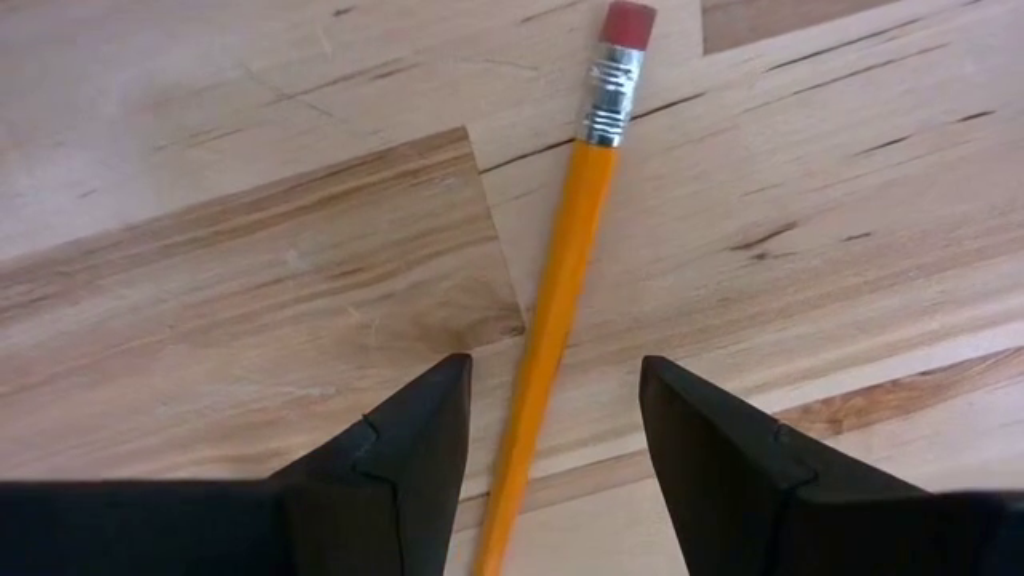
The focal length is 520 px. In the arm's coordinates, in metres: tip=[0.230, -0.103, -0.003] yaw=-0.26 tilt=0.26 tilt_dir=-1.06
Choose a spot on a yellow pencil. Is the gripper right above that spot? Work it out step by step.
Yellow pencil: pixel (564, 277)
Spot straight below the gripper: (562, 379)
Offset right in the image ≈ -0.002 m
Offset up in the image ≈ 0.026 m
Image right, in the arm's axes = (cos(yaw), sin(yaw)) = (cos(-0.26), sin(-0.26)) = (0.966, -0.257)
Image up, in the arm's axes = (-sin(yaw), cos(yaw)) = (0.257, 0.966)
Move = offset right × image right + offset up × image up = -0.002 × (0.966, -0.257) + 0.026 × (0.257, 0.966) = (0.005, 0.026) m
New position = tip + move = (0.230, -0.103) + (0.005, 0.026) = (0.235, -0.077) m
Distance to move = √(0.005² + 0.026²) = 0.026 m
Lined up (within 0.02 m)? 0.026 ≥ 0.02, so no
